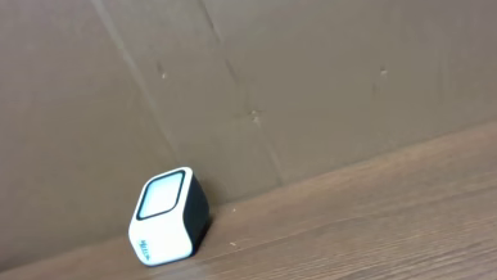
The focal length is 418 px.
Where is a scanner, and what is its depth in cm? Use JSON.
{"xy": [168, 217], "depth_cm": 55.8}
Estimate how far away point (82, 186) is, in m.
0.737
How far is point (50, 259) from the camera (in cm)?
78.3
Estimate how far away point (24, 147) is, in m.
0.715
